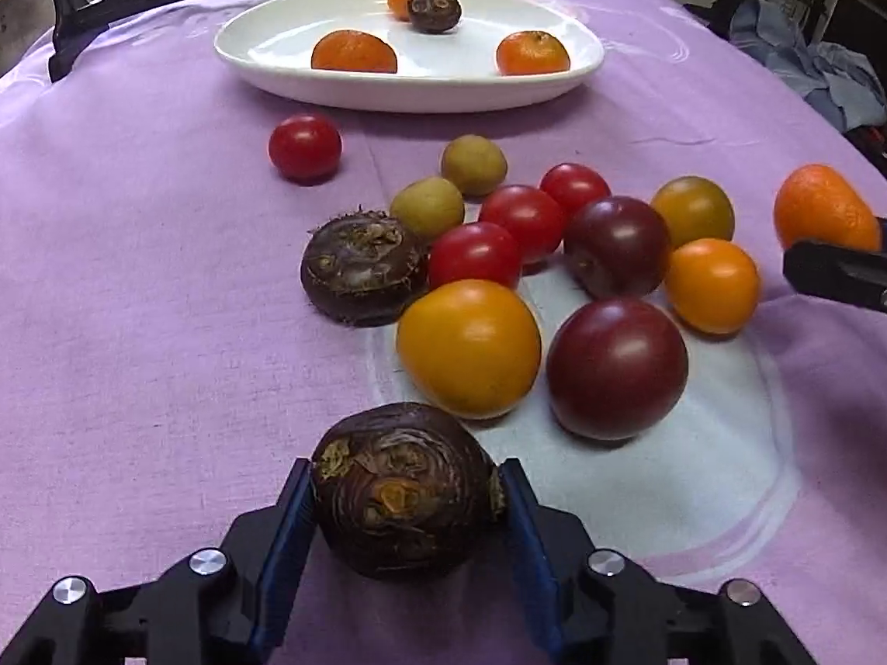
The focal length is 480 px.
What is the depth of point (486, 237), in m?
0.143
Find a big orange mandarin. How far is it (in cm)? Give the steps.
Pixel: (470, 339)
Opposite edges: (433, 290), (513, 406)
Size in pixels = sqrt((513 - 433)**2 + (406 - 290)**2) = 141 px
Real size ~ 3.7 cm
Depth = focal length * real size / size in pixels = 480 * 3.7 / 141 = 12.6 cm
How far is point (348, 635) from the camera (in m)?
0.102
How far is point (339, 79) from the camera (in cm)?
18.7
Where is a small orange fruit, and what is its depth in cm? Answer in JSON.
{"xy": [712, 276], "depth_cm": 14.0}
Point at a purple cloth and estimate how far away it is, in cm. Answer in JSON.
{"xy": [73, 357], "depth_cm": 14.3}
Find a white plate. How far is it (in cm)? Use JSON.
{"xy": [258, 35], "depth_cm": 27.6}
